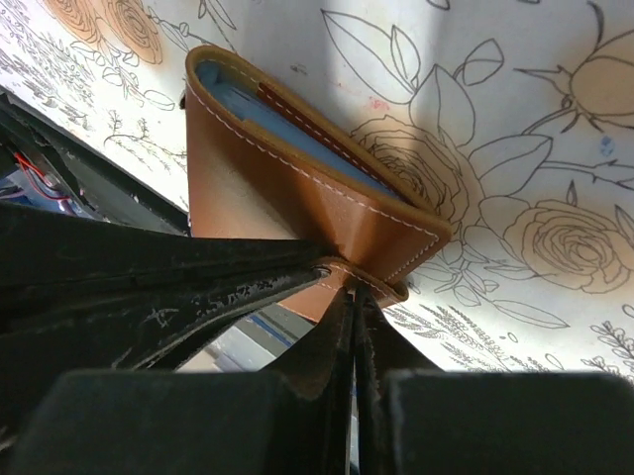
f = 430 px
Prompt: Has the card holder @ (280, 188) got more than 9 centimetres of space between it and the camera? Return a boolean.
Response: True

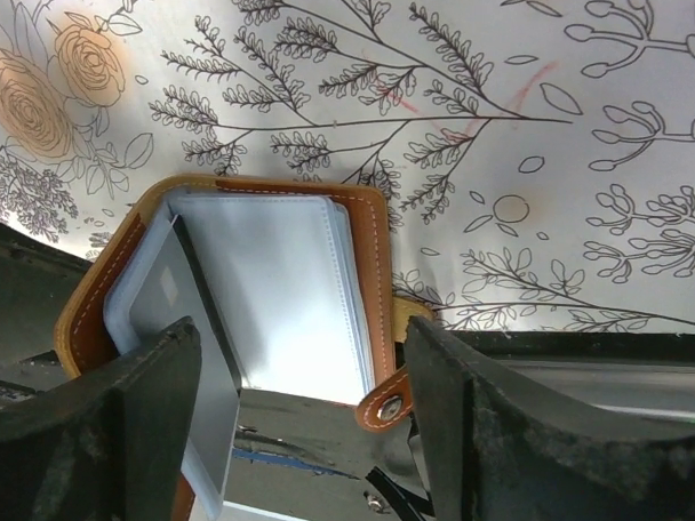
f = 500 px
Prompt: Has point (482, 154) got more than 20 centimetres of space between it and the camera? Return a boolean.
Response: False

